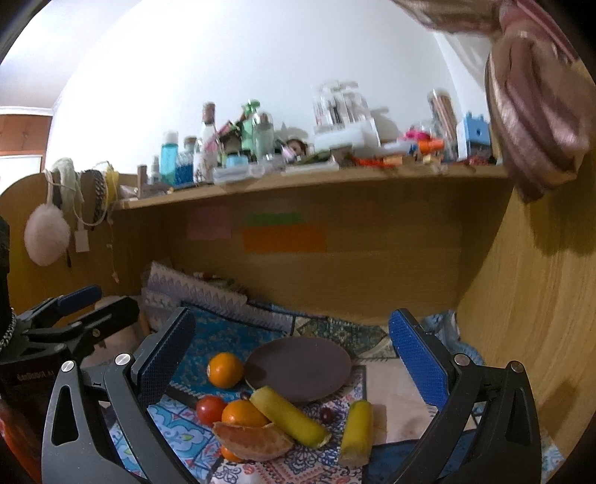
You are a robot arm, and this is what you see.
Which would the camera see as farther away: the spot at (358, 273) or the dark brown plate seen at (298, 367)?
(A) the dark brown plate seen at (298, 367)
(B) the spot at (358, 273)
(B) the spot at (358, 273)
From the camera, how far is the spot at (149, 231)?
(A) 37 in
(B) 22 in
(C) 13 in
(B) 22 in
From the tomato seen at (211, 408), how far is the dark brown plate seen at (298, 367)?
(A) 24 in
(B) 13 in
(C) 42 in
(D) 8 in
(D) 8 in
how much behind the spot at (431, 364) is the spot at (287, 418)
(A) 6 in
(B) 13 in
(A) 6 in
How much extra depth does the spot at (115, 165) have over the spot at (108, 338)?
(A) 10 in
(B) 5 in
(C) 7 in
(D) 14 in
(D) 14 in
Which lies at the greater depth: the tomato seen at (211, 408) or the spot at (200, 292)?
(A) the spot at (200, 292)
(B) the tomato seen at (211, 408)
(A) the spot at (200, 292)
